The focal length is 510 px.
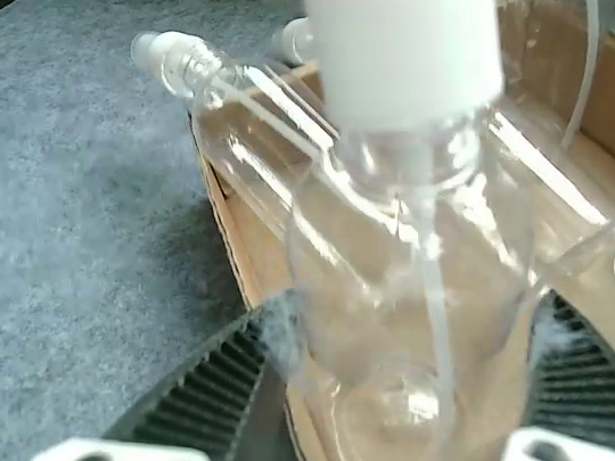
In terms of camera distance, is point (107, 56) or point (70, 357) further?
point (107, 56)

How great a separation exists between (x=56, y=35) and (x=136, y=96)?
0.12 metres

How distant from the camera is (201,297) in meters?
0.20

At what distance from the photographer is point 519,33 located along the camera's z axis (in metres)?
0.22

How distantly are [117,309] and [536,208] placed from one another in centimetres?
16.8

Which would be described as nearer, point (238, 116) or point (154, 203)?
point (238, 116)

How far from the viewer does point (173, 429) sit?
88mm

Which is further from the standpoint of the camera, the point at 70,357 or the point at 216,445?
the point at 70,357

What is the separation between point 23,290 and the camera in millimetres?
217

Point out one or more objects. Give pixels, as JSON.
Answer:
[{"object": "spray-topped bottle", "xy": [409, 247]}]

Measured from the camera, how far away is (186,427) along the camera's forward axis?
0.293ft

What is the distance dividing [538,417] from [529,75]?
18.4cm

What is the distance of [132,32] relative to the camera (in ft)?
1.18

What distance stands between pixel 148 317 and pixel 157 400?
112 mm

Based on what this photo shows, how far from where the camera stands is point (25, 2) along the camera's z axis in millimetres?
426

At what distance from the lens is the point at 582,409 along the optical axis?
8.5 centimetres

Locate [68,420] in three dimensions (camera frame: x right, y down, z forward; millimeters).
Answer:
(-80, 64, 175)

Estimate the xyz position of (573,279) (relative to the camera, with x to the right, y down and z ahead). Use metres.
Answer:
(0.093, 0.017, 0.179)
